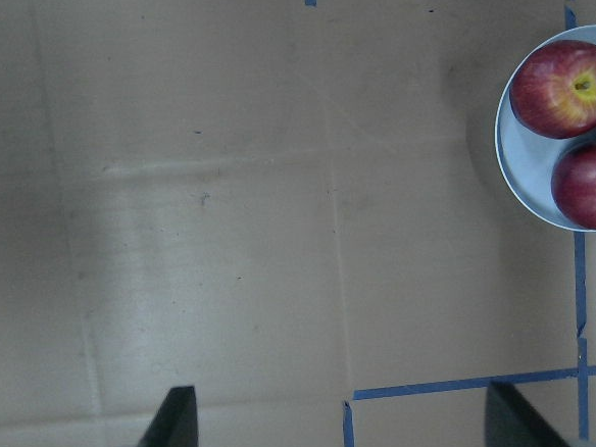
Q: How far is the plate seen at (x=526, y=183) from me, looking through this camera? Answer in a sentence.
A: From where the picture was taken, the plate seen at (x=526, y=183) is about 43.5 cm away.
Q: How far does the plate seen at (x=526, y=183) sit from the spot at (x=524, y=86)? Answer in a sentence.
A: The straight-line distance between the spot at (x=524, y=86) and the plate seen at (x=526, y=183) is 9.5 cm.
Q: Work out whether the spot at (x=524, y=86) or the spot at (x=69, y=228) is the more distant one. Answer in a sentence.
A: Of the spot at (x=524, y=86) and the spot at (x=69, y=228), the camera is farther from the spot at (x=69, y=228).
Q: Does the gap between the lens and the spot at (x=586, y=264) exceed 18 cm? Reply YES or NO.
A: YES
